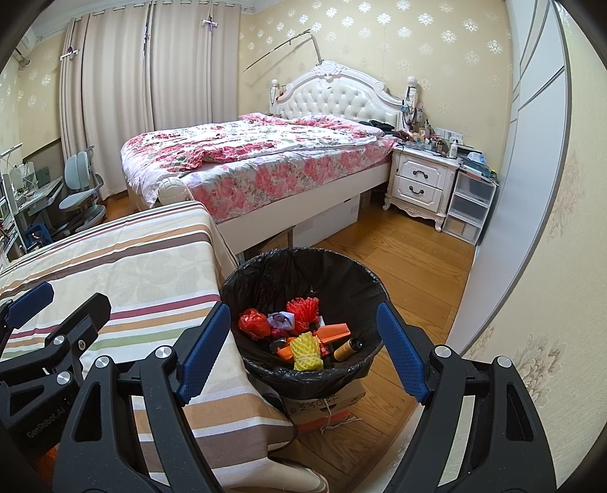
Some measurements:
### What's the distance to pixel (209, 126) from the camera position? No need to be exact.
7 ft

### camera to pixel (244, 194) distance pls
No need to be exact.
3 ft

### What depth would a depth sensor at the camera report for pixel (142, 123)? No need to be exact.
7 ft

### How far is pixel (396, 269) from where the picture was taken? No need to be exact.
4 ft

